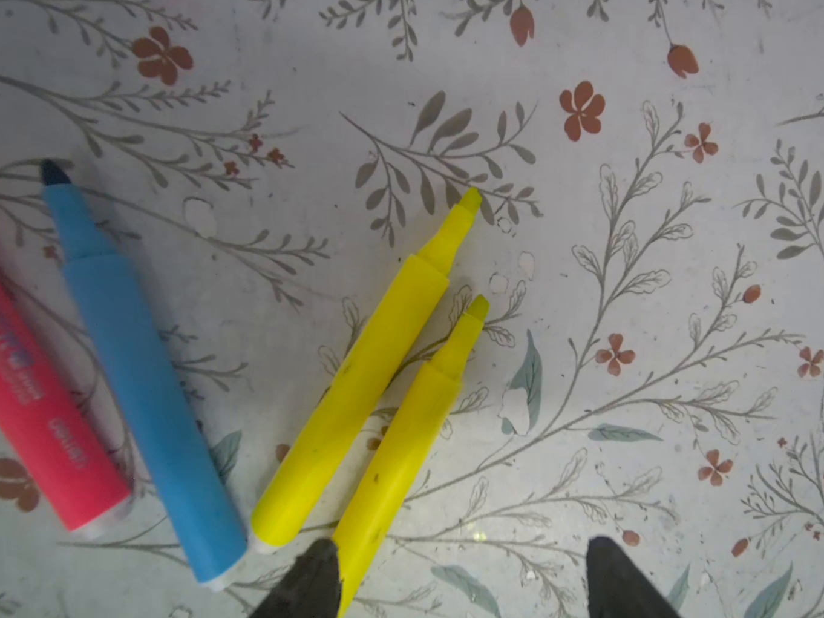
In the picture, would the yellow pen at (410, 300) be moved right or left to get to the blue pen at (99, 273)? left
Considering the gripper fingers open to 0.035 m, is the yellow pen at (410, 300) too wide to fit between them? no
